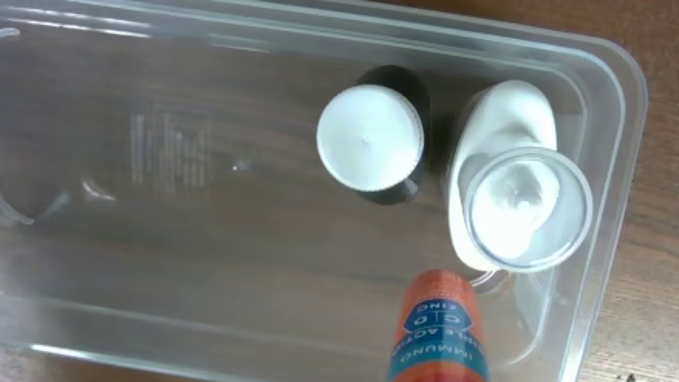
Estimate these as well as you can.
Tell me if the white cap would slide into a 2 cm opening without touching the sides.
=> no
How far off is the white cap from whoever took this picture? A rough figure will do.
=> 14 cm
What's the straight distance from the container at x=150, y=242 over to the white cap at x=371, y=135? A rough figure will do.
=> 19 cm
